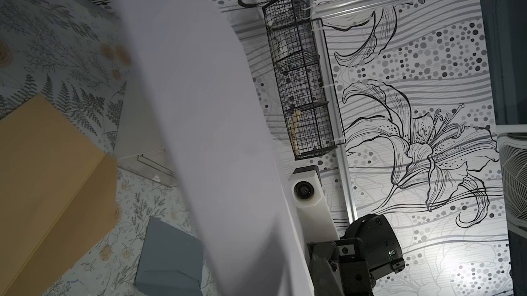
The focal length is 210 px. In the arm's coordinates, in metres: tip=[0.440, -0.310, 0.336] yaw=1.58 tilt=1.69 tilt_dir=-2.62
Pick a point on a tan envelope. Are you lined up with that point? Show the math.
Tan envelope: pixel (44, 182)
Where the gripper would land if lowered straight down: left of the picture
Error right in the picture ≈ -0.097 m (measured in the arm's xy plane; from this camera angle, the point appears right of the landing spot)
Error up in the picture ≈ 0.173 m
Picture right, in the arm's axes = (cos(yaw), sin(yaw)) = (cos(1.58), sin(1.58)) = (-0.009, 1.000)
Picture up, in the arm's axes = (-sin(yaw), cos(yaw)) = (-1.000, -0.009)
Move = error right * picture right + error up * picture up = -0.097 * (-0.009, 1.000) + 0.173 * (-1.000, -0.009) = (-0.172, -0.099) m
Target = tip + move = (0.440, -0.310) + (-0.172, -0.099) = (0.268, -0.409) m
Distance to move = sqrt((-0.172)^2 + (-0.099)^2) = 0.198 m
Lined up (within 0.02 m)? 0.198 >= 0.02, so no
